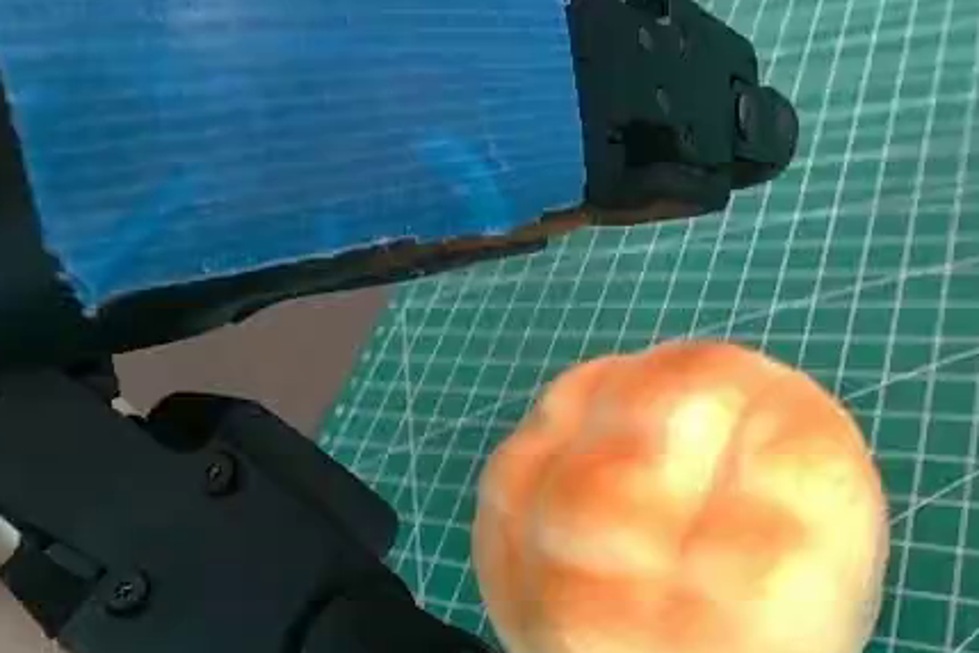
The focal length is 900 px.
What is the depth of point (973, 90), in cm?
23.3
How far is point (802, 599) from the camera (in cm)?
13.5
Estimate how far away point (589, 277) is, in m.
0.252
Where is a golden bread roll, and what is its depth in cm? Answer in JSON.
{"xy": [678, 519], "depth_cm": 14.2}
